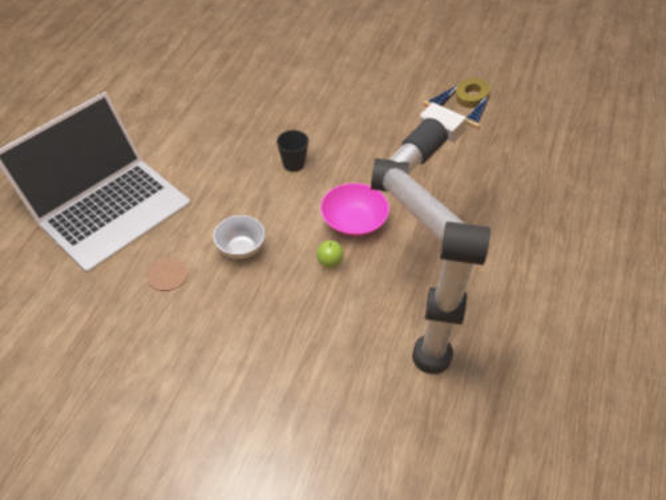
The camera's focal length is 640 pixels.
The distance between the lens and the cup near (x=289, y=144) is 5 ft.
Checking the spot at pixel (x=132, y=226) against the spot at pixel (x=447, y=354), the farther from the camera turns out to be the spot at pixel (x=132, y=226).
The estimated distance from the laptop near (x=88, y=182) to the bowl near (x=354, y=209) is 2 ft.
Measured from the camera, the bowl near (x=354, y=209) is 5 ft away.
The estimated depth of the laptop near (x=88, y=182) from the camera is 5 ft.
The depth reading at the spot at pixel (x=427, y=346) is 4 ft.
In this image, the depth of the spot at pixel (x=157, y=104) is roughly 6 ft.
